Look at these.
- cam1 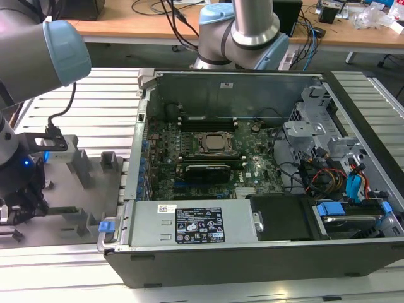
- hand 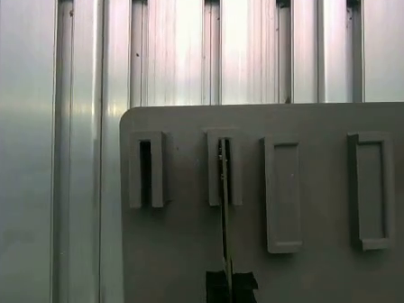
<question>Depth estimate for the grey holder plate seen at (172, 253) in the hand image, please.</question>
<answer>184 mm</answer>
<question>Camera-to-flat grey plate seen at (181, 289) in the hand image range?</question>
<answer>183 mm</answer>
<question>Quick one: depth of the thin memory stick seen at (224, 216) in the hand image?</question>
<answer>161 mm</answer>
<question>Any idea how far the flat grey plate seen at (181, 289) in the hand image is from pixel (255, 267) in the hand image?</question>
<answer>40 mm</answer>
